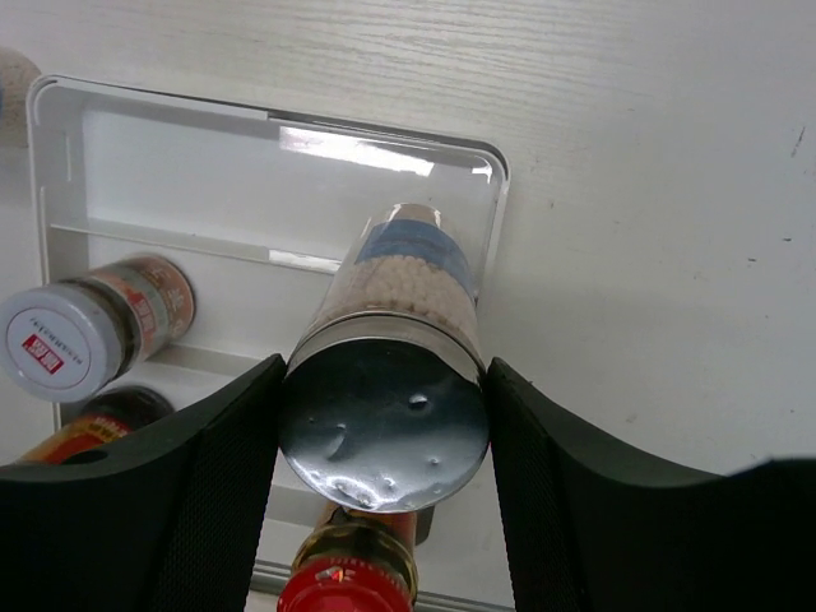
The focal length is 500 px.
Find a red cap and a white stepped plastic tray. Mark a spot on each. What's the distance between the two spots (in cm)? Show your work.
Red cap: pixel (333, 583), depth ≈ 22.5 cm
White stepped plastic tray: pixel (256, 198), depth ≈ 31.6 cm
Difference in the image plane ≈ 20.5 cm
Depth difference = 31.6 − 22.5 = 9.1 cm
Total distance = √(difference in the image plane² + depth difference²) = √(20.5² + 9.1²) = 22.4 cm
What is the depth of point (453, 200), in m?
0.306
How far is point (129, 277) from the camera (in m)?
0.285
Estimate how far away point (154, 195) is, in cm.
32.1
